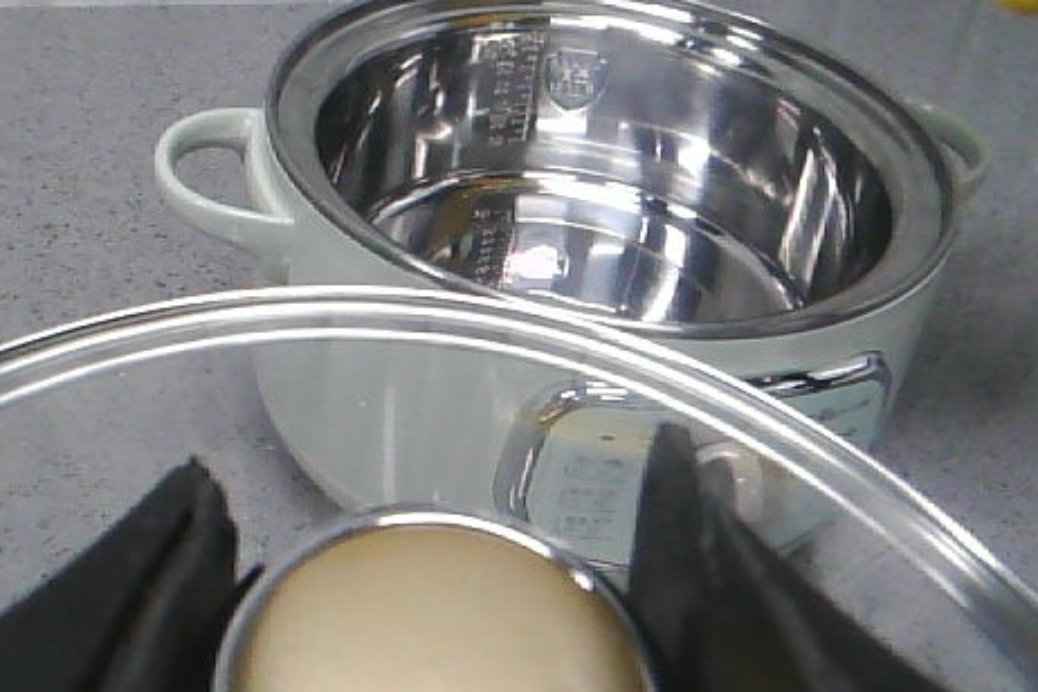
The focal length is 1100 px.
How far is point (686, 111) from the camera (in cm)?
47.2
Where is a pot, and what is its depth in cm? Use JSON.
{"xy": [641, 162], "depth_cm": 48.6}
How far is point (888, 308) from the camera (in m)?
0.313
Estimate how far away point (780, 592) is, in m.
0.092
